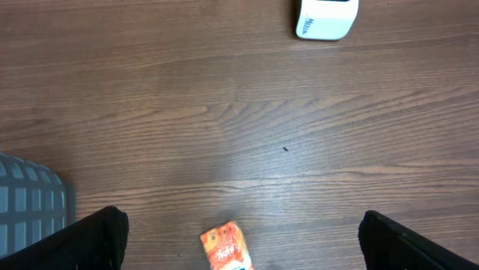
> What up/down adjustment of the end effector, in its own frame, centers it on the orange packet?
down: 7.7 in
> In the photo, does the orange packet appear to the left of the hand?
yes
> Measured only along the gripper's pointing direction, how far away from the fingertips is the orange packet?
6.1 in
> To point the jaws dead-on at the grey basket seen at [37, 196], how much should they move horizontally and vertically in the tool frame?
left: 8.7 in; down: 4.0 in
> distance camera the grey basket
10.3 in
